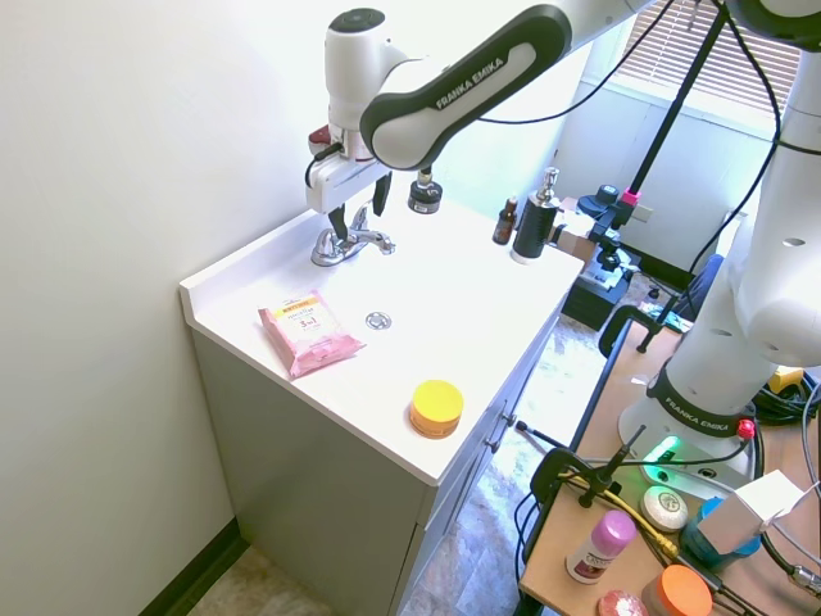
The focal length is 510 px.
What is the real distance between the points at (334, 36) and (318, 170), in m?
0.172
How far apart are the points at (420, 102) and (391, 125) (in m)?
0.041
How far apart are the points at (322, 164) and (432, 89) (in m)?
0.229
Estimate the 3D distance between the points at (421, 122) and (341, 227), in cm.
30.4
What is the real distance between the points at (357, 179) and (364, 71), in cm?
17.9
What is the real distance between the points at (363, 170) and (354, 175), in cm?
1.9
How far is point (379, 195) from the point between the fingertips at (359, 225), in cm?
6.3
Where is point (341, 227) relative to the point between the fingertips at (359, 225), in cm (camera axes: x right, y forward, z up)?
-2.4, -5.9, -1.4
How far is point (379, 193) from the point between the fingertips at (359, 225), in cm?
6.7
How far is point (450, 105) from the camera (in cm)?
55.2
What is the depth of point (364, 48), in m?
0.606
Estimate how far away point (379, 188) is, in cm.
86.0
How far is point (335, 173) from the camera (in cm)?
72.7
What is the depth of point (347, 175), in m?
0.754
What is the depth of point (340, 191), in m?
0.762
